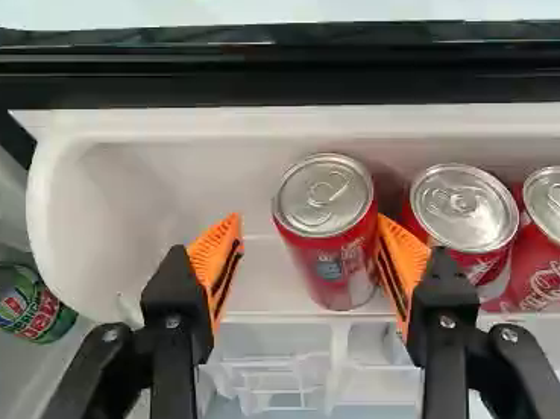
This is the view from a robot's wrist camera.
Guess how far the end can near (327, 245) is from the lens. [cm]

Roughly 17.9cm.

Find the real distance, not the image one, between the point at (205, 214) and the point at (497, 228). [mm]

Best guess: 182mm.

